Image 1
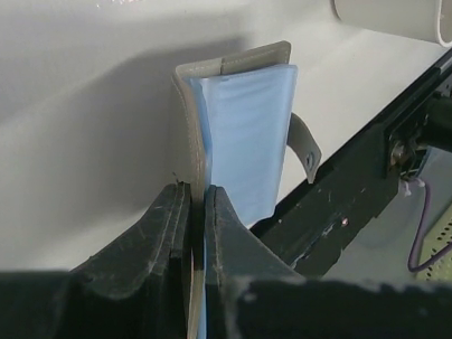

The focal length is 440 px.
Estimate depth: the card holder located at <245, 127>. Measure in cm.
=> 21.1 cm.
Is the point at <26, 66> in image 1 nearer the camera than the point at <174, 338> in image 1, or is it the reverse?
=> The point at <174, 338> in image 1.
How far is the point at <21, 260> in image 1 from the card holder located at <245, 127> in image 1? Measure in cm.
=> 12.3 cm.
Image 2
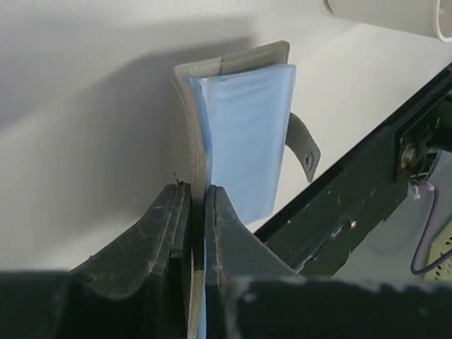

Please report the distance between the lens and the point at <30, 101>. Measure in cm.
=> 17.7 cm.
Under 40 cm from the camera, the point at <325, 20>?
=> Yes.
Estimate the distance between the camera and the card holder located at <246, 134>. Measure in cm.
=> 21.0 cm.
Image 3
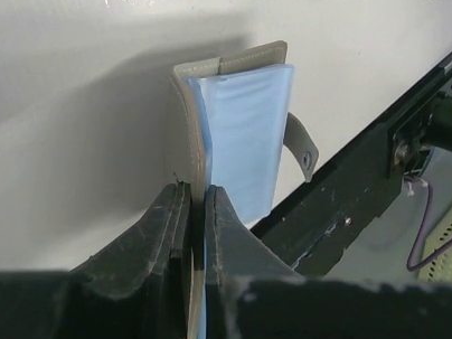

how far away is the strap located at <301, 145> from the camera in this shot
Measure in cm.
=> 26.6 cm.
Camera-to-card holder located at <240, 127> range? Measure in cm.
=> 21.1 cm.
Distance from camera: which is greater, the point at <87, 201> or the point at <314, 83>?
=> The point at <314, 83>.
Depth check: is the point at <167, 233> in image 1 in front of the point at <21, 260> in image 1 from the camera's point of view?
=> Yes.
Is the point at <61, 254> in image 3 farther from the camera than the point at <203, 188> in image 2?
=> Yes.
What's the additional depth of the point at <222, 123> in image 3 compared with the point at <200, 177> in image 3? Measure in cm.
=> 7.2 cm.
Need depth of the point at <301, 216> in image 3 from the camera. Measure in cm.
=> 39.4 cm.
